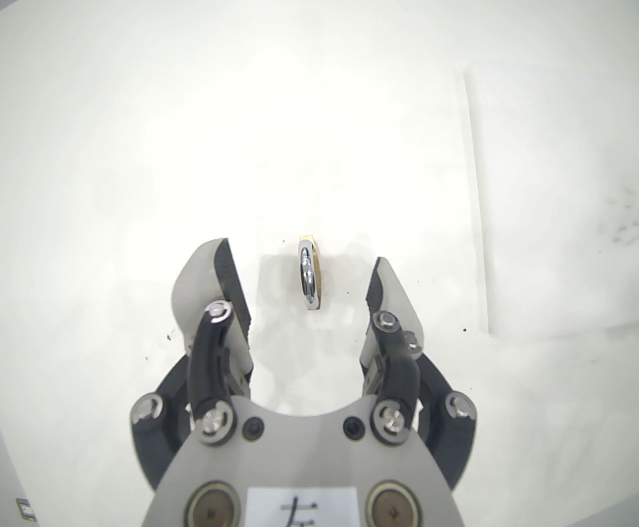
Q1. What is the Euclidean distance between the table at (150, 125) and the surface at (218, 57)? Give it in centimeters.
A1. approx. 7.2 cm

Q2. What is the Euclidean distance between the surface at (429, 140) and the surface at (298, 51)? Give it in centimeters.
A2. approx. 11.5 cm

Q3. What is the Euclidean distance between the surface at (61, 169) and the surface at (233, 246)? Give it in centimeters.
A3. approx. 15.6 cm

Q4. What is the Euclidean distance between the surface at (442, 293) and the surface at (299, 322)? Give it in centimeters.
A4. approx. 10.5 cm

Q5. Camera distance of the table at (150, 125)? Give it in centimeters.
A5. approx. 17.3 cm

